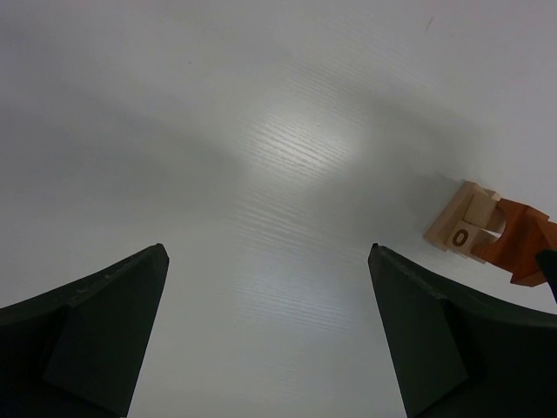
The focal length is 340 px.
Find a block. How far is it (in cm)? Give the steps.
Pixel: (466, 235)
Endpoints: (463, 253), (478, 227)
Span in pixels = √((478 − 463)² + (253 − 227)²) = 30 px
Real span ≈ 2.9 cm
Distance from the camera = focal length × real span / span in pixels = 340 × 2.9 / 30 = 32.9 cm
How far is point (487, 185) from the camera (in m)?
0.36
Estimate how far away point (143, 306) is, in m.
0.12
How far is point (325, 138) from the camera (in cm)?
30.5
